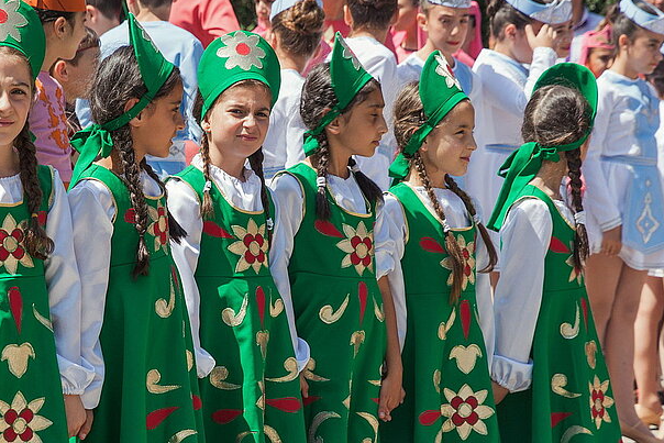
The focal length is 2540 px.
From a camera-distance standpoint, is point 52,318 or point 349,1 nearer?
point 52,318

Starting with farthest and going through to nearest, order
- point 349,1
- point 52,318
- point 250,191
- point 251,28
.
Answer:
point 251,28, point 349,1, point 250,191, point 52,318

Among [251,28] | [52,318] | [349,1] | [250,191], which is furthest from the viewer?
[251,28]

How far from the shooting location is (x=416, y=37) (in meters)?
16.2

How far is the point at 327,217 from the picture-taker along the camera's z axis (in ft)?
29.5

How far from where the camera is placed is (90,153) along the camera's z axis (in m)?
7.93

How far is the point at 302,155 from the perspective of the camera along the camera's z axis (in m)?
10.6

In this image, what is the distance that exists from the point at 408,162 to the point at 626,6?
4.41m

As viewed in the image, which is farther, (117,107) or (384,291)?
(384,291)

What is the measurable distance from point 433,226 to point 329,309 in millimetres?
860

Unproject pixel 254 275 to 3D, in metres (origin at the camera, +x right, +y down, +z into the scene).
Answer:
(-0.26, 0.18, 8.44)

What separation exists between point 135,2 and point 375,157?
4.30 feet

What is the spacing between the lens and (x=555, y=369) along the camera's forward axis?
1011 cm

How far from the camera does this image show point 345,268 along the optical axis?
900 cm

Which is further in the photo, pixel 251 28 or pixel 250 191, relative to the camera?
pixel 251 28

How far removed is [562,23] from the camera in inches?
546

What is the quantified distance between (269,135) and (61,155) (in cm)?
176

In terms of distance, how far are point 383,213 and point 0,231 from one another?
2.67 meters

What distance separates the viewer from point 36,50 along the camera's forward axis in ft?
24.3

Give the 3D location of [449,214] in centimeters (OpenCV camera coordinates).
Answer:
(45, -3, 976)

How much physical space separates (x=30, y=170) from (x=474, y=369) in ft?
9.43

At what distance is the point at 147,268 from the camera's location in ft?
25.2

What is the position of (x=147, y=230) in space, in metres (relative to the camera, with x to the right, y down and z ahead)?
(-0.56, 0.03, 7.76)
